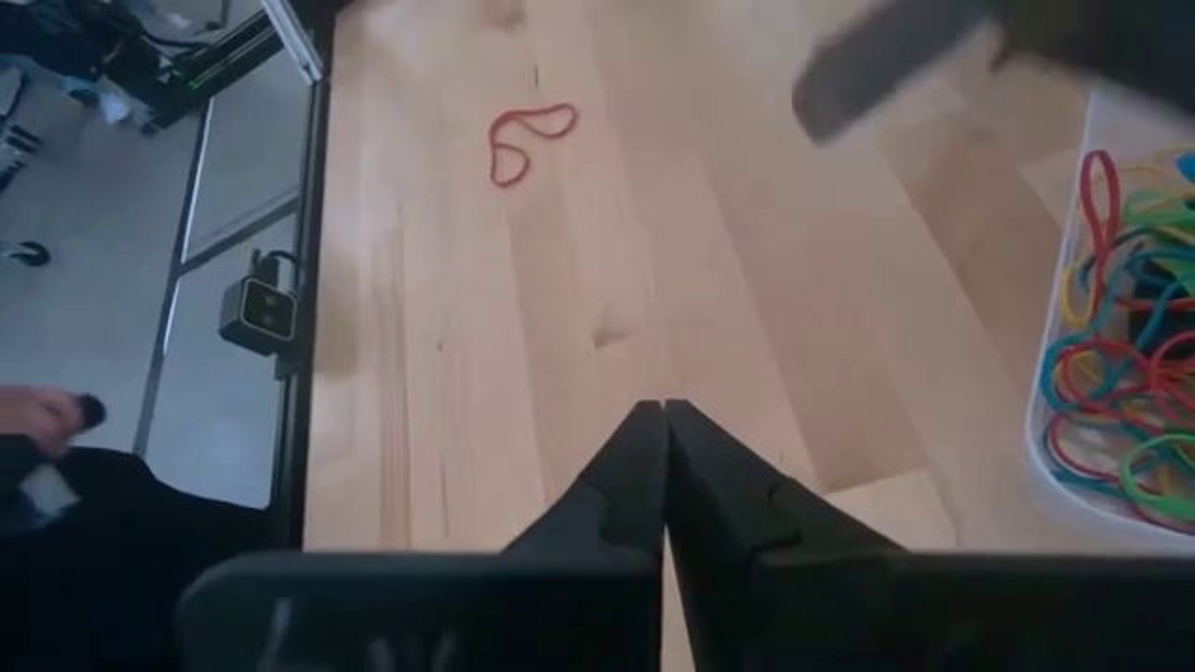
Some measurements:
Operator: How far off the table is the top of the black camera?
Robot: 5.4 cm.
